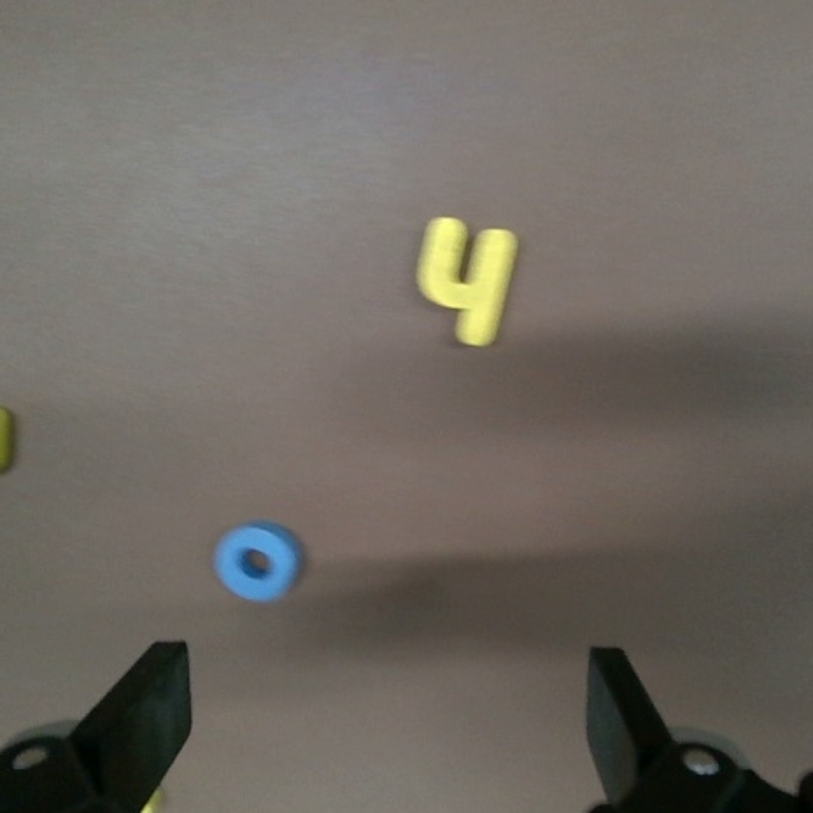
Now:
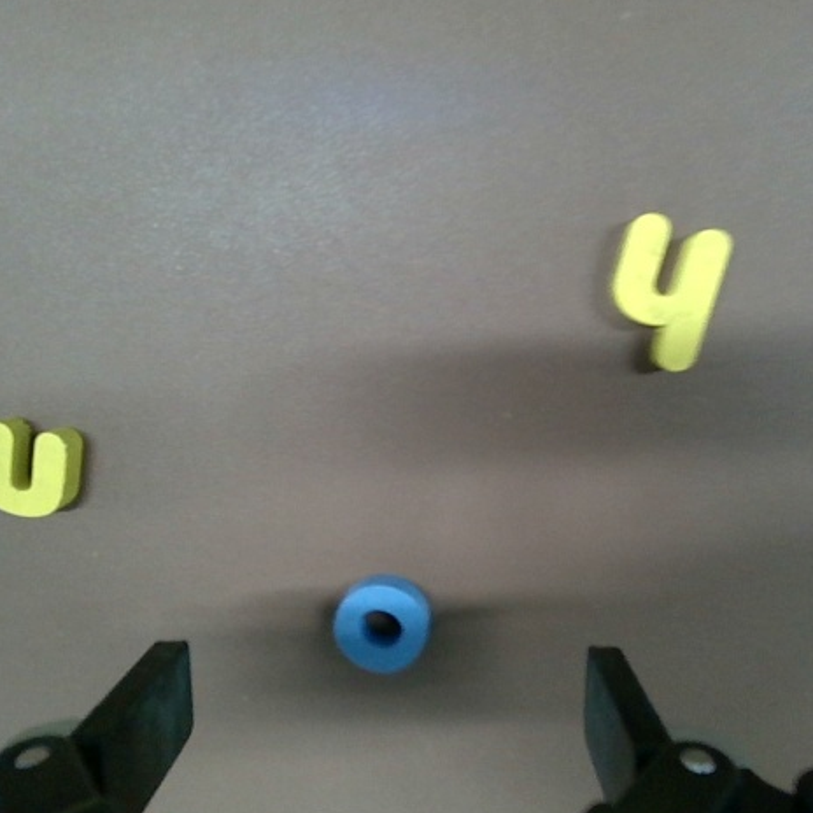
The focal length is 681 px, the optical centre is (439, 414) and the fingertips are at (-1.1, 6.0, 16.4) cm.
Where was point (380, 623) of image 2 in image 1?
[255, 559]
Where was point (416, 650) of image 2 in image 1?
[286, 583]
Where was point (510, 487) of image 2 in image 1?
[355, 447]
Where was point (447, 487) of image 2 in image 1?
[303, 448]
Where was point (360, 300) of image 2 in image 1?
[224, 294]
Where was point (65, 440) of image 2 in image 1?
out of view
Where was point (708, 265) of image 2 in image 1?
[499, 258]
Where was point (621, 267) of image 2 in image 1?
[426, 261]
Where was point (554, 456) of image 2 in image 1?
[388, 419]
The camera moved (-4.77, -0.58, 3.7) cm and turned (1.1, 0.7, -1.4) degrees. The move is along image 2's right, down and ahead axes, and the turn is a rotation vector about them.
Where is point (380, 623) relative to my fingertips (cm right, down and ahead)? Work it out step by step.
In image 1: (255, 559)
Lens distortion: small
With the camera's turn undone = (255, 559) rotated by (-1.1, -0.7, 1.4) degrees = (242, 569)
Shift in x = 242 - 380 = -138 px
Pixels from centre = 242 - 439 = -197 px
Depth = (focal length × move right - pixels from centre × move ahead) / shift = (681 × (-4.77) - (-197) × 3.7) / (-138) = (-3248.37 - (-728.9)) / (-138) = -2519.47 / (-138) = 18.3 cm
Right of the camera = (x - centre x) × depth / focal length = (380 - 439) × 18.3 / 681 = -1.6 cm
Down from the camera = (y - centre y) × depth / focal length = (623 - 414) × 18.3 / 681 = 5.6 cm
From the fingertips = (right, down, depth) - fingertips = (-1.6, 5.6, 18.3) - (-1.1, 6.0, 16.4) = (-0.5, -0.4, 1.9) cm
Between the fingers? no
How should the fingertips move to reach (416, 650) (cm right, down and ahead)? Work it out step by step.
In image 1: (286, 583)
Lens distortion: small
With the camera's turn undone = (286, 583) rotated by (-1.1, -0.7, 1.4) degrees = (272, 594)
Shift in x = 272 - 416 = -144 px
Pixels from centre = 272 - 439 = -167 px
Depth = (focal length × move right - pixels from centre × move ahead) / shift = (681 × (-4.77) - (-167) × 3.7) / (-144) = (-3248.37 - (-617.9)) / (-144) = -2630.47 / (-144) = 18.3 cm
Right of the camera = (x - centre x) × depth / focal length = (416 - 439) × 18.3 / 681 = -0.6 cm
Down from the camera = (y - centre y) × depth / focal length = (650 - 414) × 18.3 / 681 = 6.3 cm
From the fingertips = (right, down, depth) - fingertips = (-0.6, 6.3, 18.3) - (-1.1, 6.0, 16.4) = (0.5, 0.3, 1.9) cm
Between the fingers? no
